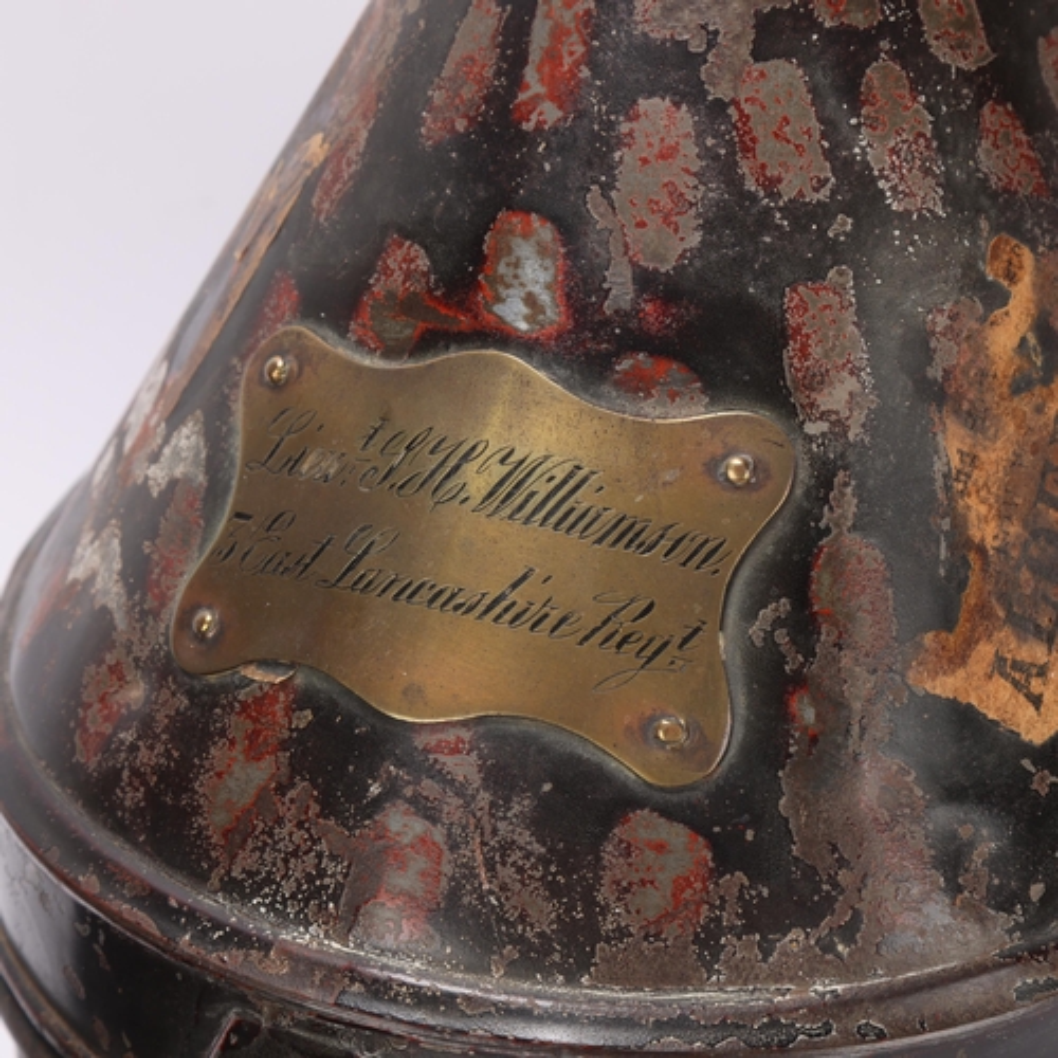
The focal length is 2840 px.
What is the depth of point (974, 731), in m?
0.447
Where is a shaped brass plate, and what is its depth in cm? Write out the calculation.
Location: (487, 549)
Endpoints: (233, 502), (724, 591)
Size in the image = sqrt((724 - 233)^2 + (591 - 502)^2) = 499 px
Physical size ≈ 7.8 cm
Distance from the camera = focal length * physical size / size in the image = 2840 * 7.8 / 499 = 44.4 cm
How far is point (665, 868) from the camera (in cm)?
43.9
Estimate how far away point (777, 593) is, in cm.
43.9
